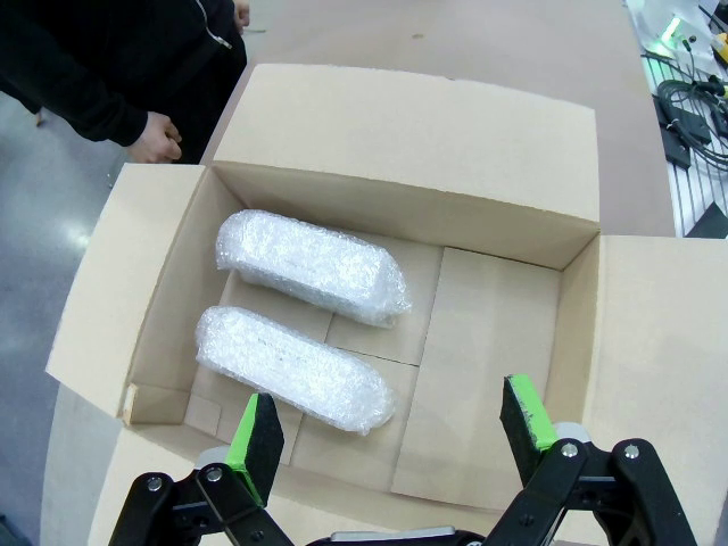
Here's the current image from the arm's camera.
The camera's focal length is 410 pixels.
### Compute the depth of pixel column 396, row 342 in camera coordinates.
roughly 15.2 inches

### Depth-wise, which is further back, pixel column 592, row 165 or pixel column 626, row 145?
pixel column 626, row 145

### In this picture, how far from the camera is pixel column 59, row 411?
roughly 52.4 inches

